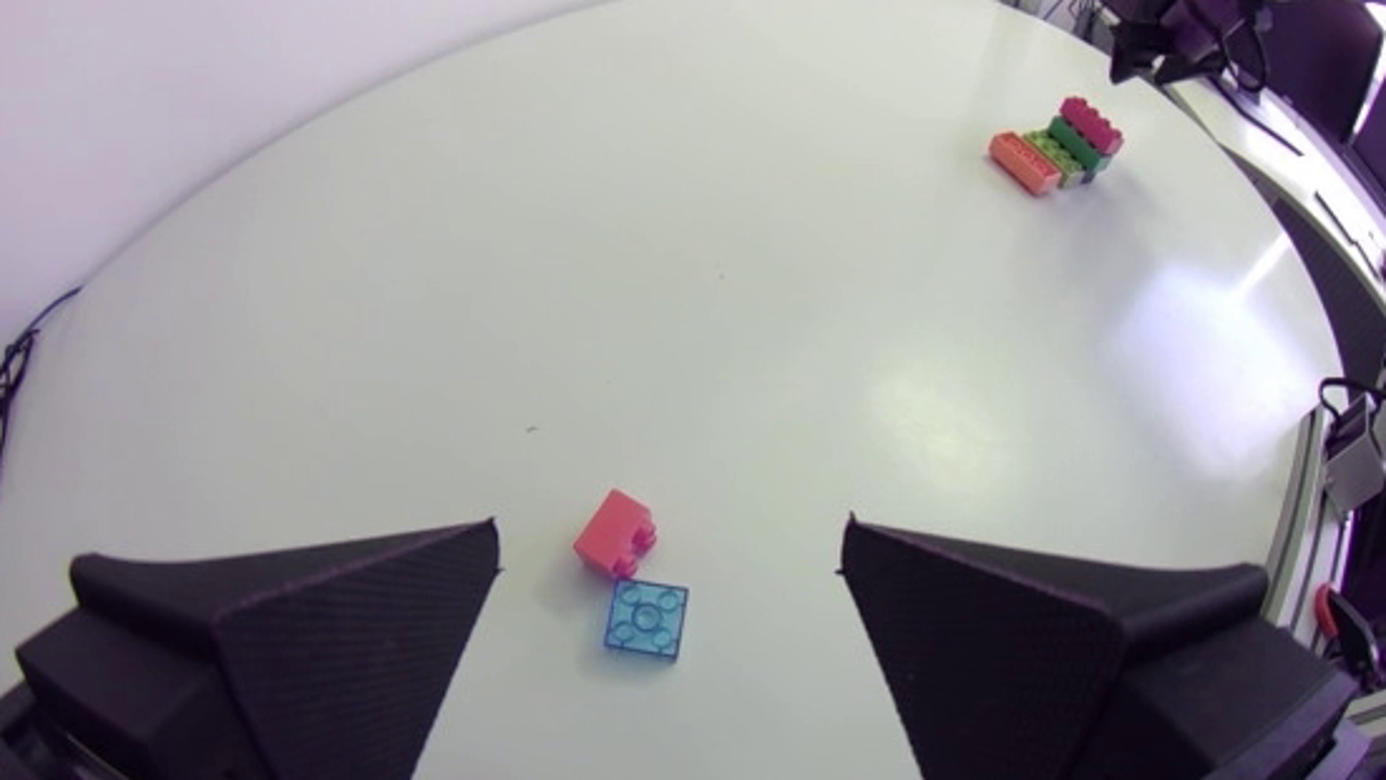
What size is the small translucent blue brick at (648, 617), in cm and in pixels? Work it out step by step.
Physical size ≈ 3.1 cm
Endpoints: (609, 611), (684, 624)
Size in the image = √((684 − 609)² + (624 − 611)²) = 76 px
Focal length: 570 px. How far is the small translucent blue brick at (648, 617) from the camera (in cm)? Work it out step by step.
Depth = focal length × physical size ÷ size in the image = 570 × 3.1 ÷ 76 = 23.2 cm
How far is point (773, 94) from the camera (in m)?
0.459
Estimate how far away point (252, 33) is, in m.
0.376
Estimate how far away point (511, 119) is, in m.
0.446
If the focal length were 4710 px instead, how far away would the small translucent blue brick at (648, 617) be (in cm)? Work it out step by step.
Depth = focal length × physical size ÷ size in the image = 4710 × 3.1 ÷ 76 = 192.1 cm
